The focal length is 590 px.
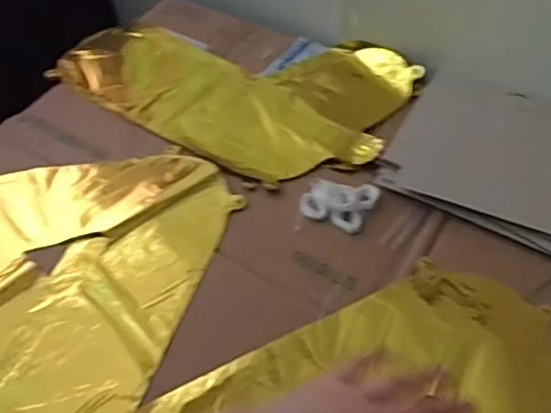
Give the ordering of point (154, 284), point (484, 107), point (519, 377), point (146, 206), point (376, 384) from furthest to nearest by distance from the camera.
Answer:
1. point (484, 107)
2. point (146, 206)
3. point (154, 284)
4. point (519, 377)
5. point (376, 384)

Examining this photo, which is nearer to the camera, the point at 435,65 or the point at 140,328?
the point at 140,328

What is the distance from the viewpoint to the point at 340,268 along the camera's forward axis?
21.43 inches

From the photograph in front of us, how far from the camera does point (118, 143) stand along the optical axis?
663 mm

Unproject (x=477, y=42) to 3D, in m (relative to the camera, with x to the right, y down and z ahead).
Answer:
(0.229, -0.186, 0.666)

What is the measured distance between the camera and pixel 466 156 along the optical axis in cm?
66.5

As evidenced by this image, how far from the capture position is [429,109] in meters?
0.663

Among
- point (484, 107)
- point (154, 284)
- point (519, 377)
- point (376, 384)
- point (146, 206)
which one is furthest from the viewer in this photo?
point (484, 107)

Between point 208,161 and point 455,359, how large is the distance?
31.2cm

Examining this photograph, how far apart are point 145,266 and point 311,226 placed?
0.529 feet

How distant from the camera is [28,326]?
0.513m

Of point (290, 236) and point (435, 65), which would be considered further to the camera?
point (435, 65)

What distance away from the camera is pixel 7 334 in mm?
510

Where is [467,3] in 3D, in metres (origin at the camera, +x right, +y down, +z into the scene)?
(0.213, -0.226, 0.652)

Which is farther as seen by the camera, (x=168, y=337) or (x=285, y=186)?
(x=285, y=186)

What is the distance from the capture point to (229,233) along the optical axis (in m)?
0.568

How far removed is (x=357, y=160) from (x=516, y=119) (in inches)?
7.52

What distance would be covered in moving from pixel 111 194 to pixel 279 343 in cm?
24.1

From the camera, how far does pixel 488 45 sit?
2.177ft

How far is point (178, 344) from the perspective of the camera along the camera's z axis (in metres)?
0.503

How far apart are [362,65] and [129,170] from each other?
11.66 inches

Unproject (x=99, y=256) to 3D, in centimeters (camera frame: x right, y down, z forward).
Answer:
(-16.5, 4.7, 55.5)

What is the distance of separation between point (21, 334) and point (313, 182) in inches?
12.02
